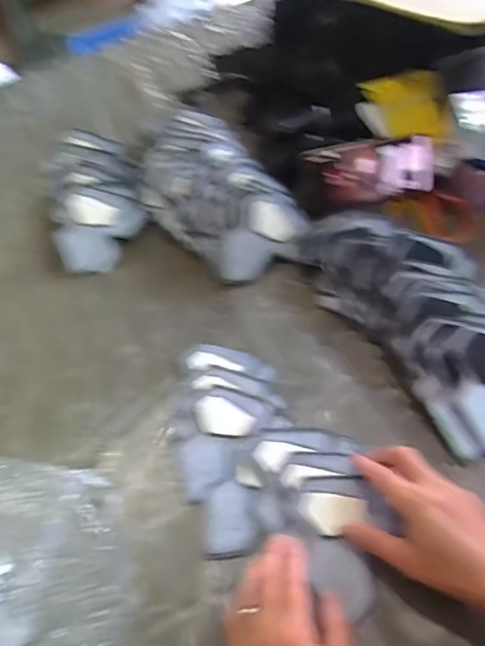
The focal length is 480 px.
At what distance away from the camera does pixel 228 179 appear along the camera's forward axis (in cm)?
62.8

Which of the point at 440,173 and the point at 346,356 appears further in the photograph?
the point at 440,173

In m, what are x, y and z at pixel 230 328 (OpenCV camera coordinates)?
(-0.015, 0.006, 0.588)

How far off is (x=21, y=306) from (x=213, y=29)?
69.7 centimetres

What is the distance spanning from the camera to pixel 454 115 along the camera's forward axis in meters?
0.59

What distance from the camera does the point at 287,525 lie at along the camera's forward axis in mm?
442

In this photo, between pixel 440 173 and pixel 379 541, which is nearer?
pixel 379 541

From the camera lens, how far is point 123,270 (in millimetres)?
666

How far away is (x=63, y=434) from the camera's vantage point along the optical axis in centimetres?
53.5

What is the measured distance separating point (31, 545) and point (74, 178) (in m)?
0.47

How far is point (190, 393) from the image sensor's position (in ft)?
1.75

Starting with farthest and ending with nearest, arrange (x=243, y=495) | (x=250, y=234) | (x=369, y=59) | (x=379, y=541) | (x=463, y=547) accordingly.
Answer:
(x=369, y=59) > (x=250, y=234) > (x=243, y=495) > (x=379, y=541) > (x=463, y=547)

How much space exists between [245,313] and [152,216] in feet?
0.68

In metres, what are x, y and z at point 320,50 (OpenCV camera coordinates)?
(0.123, -0.433, 0.769)

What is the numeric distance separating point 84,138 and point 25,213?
0.14 metres

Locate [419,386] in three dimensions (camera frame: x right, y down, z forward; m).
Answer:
(0.179, 0.064, 0.496)

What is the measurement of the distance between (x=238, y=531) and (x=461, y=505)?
0.20 meters

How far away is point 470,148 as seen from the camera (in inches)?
23.13

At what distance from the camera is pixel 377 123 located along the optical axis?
25.45 inches

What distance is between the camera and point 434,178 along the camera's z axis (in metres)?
0.62

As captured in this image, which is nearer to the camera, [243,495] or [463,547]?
[463,547]

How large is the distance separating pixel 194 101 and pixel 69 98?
23.4cm

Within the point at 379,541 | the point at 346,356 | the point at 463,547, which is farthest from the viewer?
the point at 346,356
